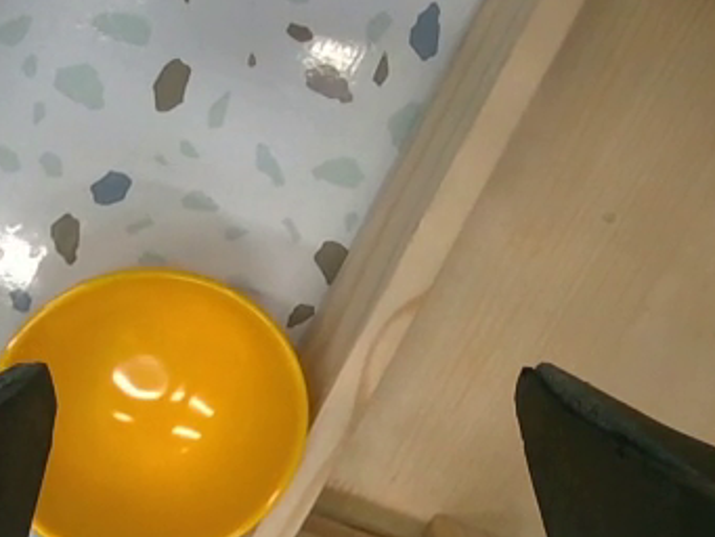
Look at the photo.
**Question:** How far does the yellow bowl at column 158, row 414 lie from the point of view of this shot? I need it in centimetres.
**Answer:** 31.3 cm

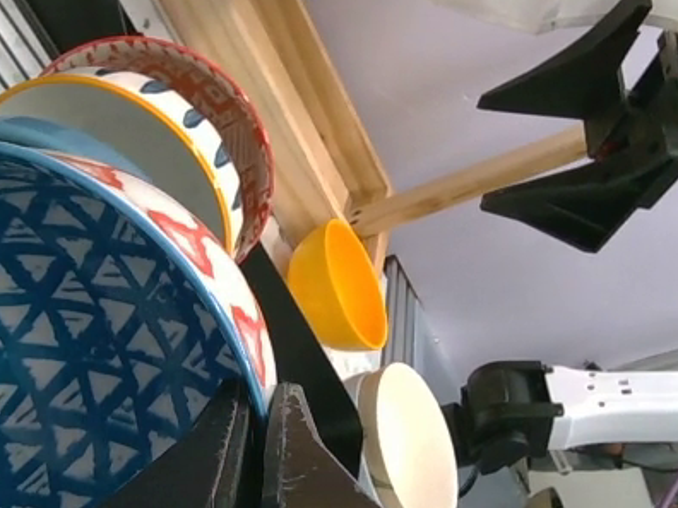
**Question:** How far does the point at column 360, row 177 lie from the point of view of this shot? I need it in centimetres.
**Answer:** 79.8 cm

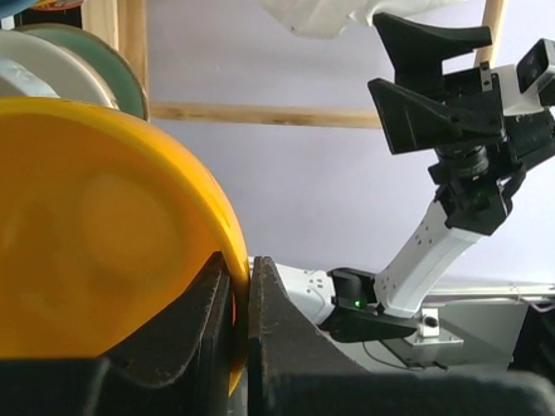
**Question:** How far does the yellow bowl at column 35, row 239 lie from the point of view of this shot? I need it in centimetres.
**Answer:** 17.2 cm

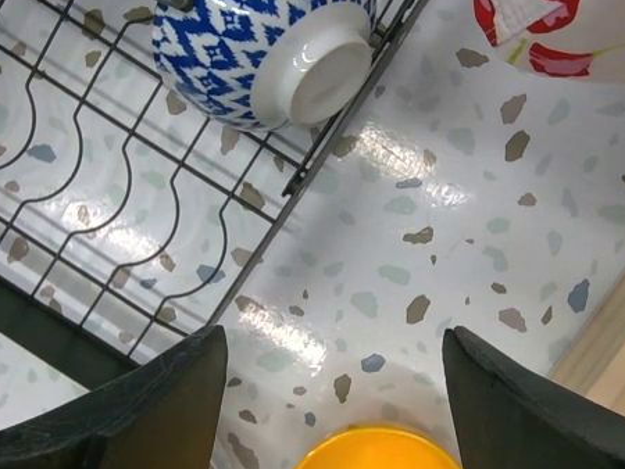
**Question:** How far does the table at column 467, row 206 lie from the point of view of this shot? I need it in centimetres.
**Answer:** 34.1 cm

